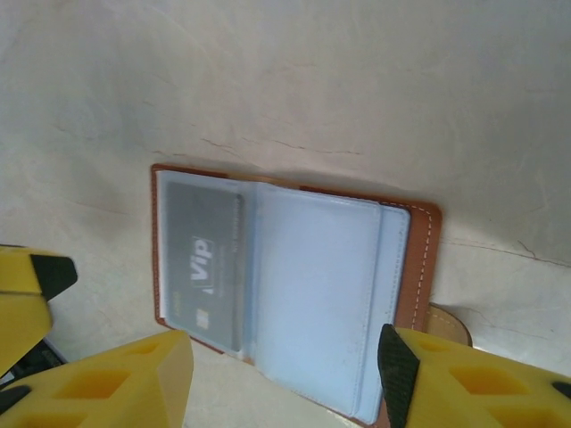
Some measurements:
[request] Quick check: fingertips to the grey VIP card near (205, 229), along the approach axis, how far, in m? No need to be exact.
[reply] About 0.09m along the axis.
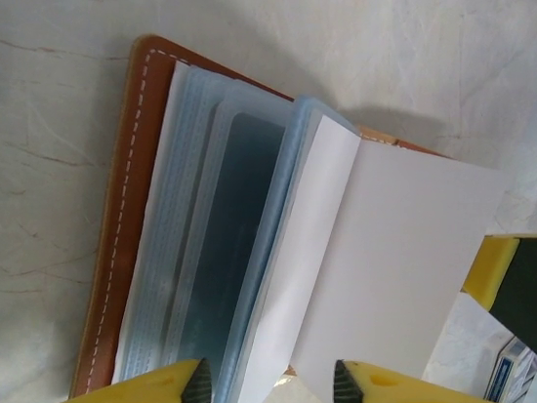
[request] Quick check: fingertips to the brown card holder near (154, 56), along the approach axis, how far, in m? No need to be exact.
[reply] About 0.03m along the axis.
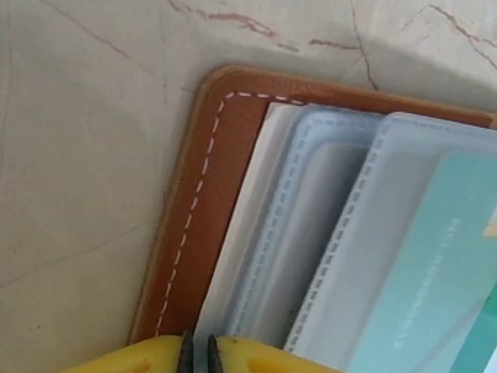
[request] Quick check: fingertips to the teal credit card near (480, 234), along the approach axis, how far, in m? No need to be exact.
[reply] About 0.02m along the axis.
